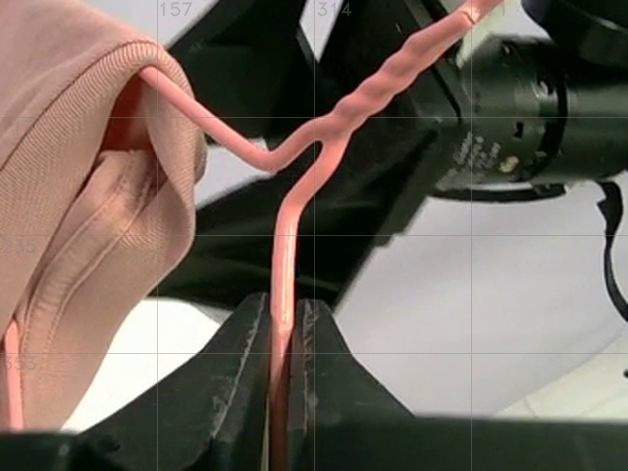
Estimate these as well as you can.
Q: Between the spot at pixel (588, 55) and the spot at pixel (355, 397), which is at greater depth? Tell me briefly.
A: It's the spot at pixel (588, 55).
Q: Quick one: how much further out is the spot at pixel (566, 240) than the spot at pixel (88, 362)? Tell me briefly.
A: Close to 554 millimetres.
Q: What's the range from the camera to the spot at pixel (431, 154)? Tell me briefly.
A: It's 190 millimetres away.
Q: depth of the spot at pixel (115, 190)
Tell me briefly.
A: 191 millimetres, roughly.
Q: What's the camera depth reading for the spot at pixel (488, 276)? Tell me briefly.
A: Roughly 782 millimetres from the viewpoint.
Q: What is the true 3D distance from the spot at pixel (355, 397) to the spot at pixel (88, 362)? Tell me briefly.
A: The distance is about 134 millimetres.
